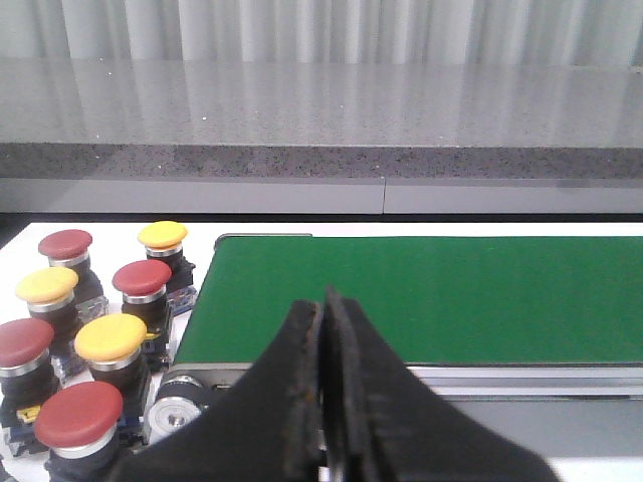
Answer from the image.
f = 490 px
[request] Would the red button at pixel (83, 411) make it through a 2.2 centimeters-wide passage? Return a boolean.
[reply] False
